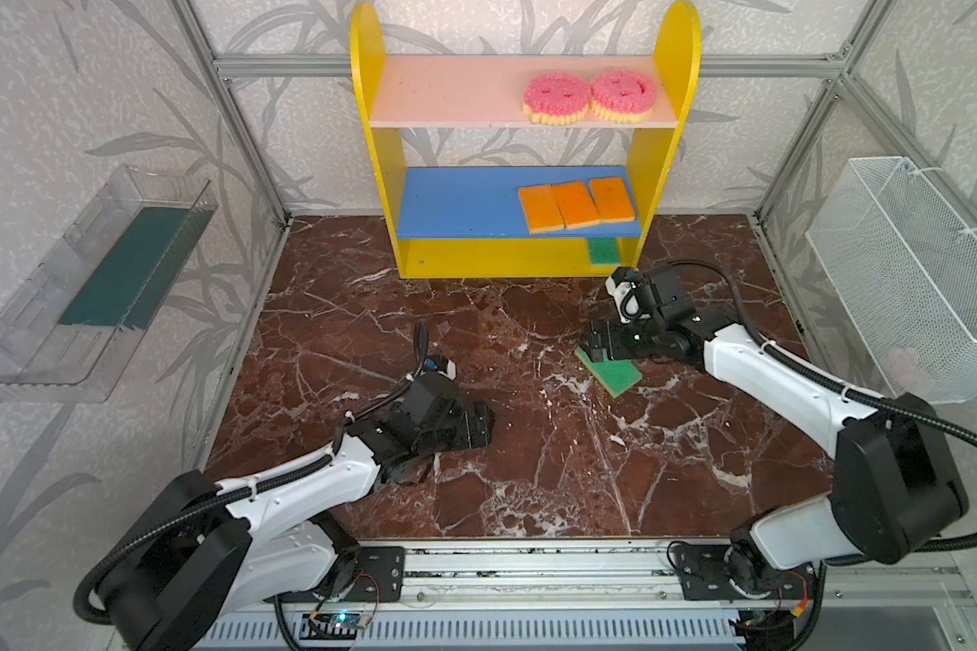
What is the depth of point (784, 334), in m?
1.029
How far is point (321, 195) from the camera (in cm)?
124.4
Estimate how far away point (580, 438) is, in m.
0.890
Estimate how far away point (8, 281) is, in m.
0.593
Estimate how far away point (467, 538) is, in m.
0.791
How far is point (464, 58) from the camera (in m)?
0.965
